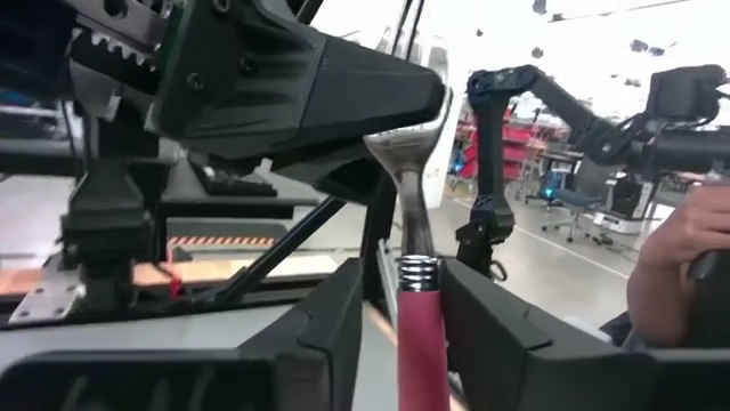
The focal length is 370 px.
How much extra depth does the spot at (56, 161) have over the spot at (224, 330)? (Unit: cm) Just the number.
23.3
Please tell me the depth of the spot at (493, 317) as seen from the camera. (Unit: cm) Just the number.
6.9
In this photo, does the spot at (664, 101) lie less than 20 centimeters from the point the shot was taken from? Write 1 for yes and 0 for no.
0
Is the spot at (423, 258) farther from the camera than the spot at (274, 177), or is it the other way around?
spot at (274, 177)
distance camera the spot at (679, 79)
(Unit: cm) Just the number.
47.5
